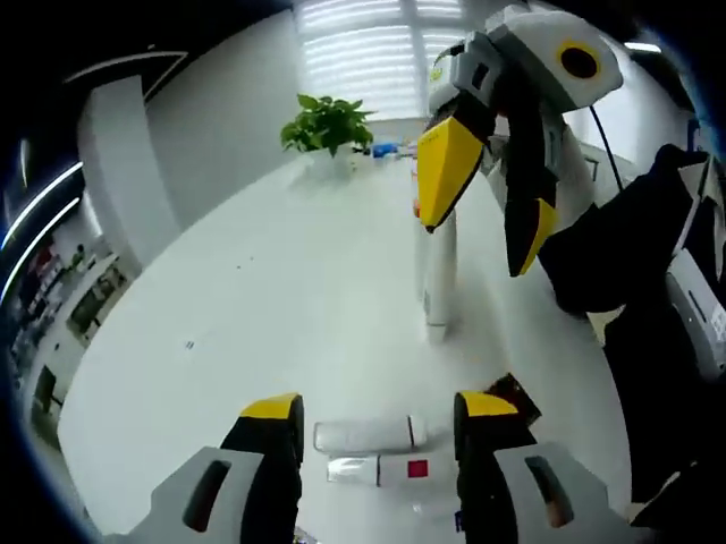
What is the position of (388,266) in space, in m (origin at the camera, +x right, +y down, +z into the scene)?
(0.022, -0.031, 0.374)

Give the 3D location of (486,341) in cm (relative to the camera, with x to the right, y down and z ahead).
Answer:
(12.7, 6.2, 24.8)

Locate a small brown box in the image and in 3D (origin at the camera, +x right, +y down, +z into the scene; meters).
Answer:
[513, 392], at (0.138, 0.105, 0.194)

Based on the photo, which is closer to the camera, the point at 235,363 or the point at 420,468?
the point at 420,468

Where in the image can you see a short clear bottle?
[369,434]

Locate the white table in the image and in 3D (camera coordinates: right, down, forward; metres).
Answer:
(248,283), at (-0.224, -0.006, 0.390)

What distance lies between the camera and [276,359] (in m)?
0.26

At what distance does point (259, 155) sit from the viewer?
205.1 cm

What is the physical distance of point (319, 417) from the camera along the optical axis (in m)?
0.20

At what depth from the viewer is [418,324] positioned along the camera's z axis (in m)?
0.28

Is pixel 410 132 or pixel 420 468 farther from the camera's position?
pixel 410 132

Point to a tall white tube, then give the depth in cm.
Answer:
(438, 278), 19.6 cm

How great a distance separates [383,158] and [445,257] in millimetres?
1078

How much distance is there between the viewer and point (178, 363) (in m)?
0.26

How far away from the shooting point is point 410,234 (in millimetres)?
447

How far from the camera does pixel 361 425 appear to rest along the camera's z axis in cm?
17.2

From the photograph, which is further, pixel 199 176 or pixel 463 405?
pixel 199 176

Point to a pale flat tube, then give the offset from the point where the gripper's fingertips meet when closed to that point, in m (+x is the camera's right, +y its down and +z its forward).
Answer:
(380, 470), offset (0.007, 0.085, 0.016)

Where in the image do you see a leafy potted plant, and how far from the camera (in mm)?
(329, 122), 727 mm

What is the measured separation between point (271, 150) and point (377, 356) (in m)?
2.54

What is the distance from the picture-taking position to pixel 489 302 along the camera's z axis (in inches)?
11.50

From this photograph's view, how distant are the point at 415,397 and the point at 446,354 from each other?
60 mm

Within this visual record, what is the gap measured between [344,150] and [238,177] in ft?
6.44
